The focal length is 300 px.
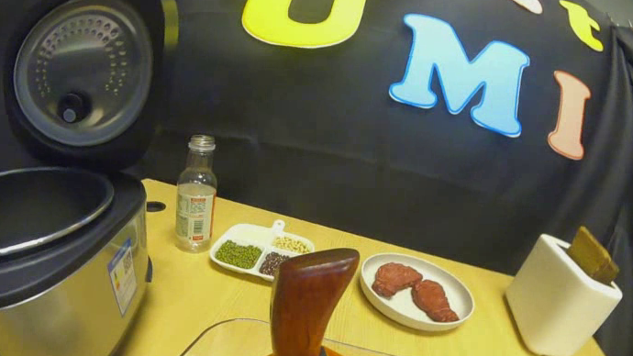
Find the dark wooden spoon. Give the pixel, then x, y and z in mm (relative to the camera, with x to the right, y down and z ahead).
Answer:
(305, 307), at (-4, 48, 89)

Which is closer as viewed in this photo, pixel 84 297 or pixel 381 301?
pixel 84 297

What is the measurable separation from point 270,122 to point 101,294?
0.601m

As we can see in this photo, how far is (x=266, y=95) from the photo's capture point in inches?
27.15

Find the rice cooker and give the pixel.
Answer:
(36, 281)

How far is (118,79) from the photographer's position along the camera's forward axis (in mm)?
222

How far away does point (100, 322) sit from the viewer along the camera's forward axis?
0.151 metres

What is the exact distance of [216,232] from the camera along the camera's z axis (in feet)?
1.671

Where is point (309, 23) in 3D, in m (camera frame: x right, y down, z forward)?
(-0.011, -0.448, 0.649)

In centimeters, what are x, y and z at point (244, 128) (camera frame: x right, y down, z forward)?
(-17.3, -14.1, 70.6)

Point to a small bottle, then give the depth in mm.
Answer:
(194, 194), 404 mm

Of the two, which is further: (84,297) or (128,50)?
(128,50)

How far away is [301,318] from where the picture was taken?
0.090 metres

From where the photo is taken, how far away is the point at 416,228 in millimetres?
752

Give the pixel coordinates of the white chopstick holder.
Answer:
[560,307]

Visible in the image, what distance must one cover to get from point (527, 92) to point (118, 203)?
0.962 metres

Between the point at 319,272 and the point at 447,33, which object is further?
the point at 447,33

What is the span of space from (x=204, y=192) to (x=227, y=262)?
4.90 inches

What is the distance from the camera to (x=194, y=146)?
1.289 ft

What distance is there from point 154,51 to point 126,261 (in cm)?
20.8

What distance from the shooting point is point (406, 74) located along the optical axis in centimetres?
68.2
